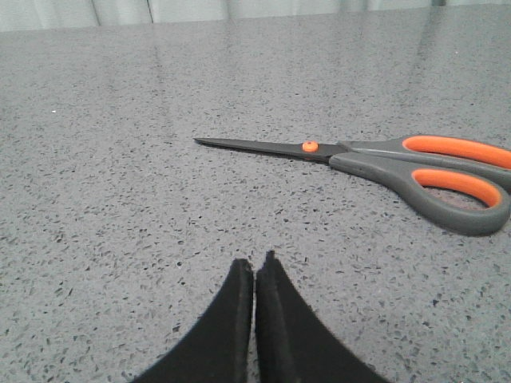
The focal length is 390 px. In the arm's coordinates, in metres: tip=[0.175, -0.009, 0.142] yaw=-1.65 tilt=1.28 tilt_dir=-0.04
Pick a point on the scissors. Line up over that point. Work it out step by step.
Scissors: at (383, 159)
Going straight down, the gripper lands at: (264, 362)
Gap right in the picture ≈ 0.072 m
Gap up in the picture ≈ 0.117 m
Picture right, in the arm's axes = (cos(yaw), sin(yaw)) = (cos(-1.65), sin(-1.65)) = (-0.079, -0.997)
Picture up, in the arm's axes = (-sin(yaw), cos(yaw)) = (0.997, -0.079)
Move = gap right * picture right + gap up * picture up = 0.072 * (-0.079, -0.997) + 0.117 * (0.997, -0.079) = (0.111, -0.081) m
Target = tip + move = (0.175, -0.009) + (0.111, -0.081) = (0.286, -0.090) m
Length of the move = sqrt(0.111^2 + (-0.081)^2) = 0.137 m
Lined up before the move (within 0.02 m)? 0.137 >= 0.02, so no
